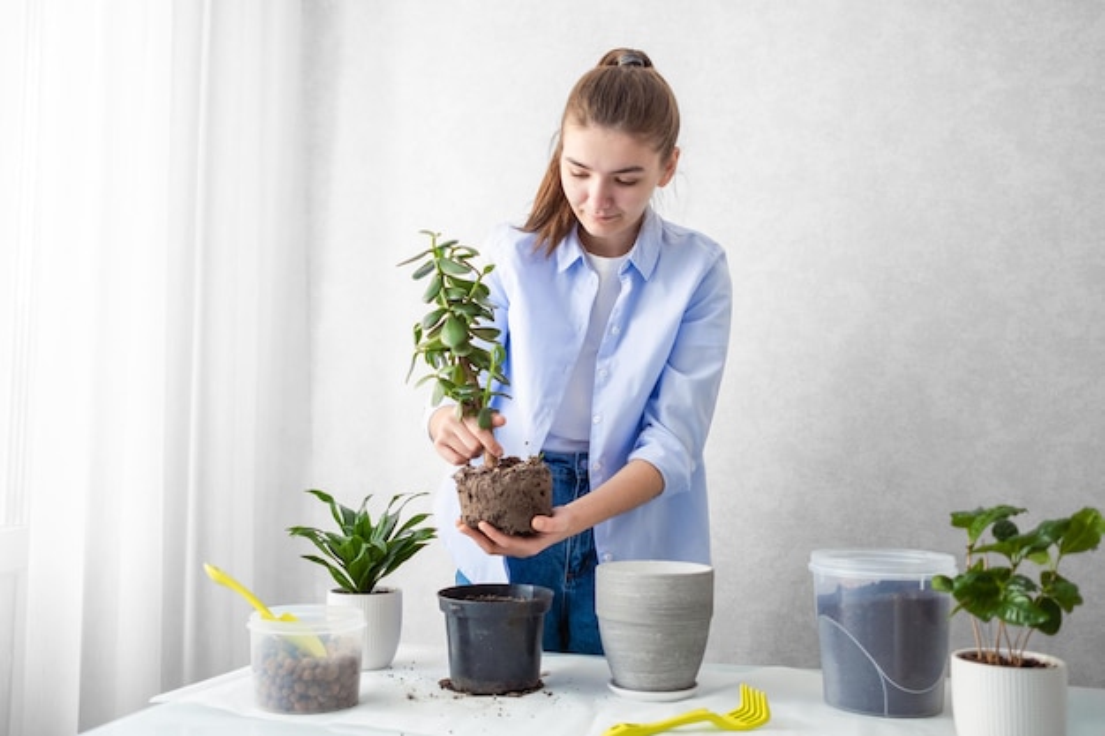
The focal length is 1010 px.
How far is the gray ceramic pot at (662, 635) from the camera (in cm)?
128.5
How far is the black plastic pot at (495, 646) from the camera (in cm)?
129.7
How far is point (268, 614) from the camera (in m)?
1.233
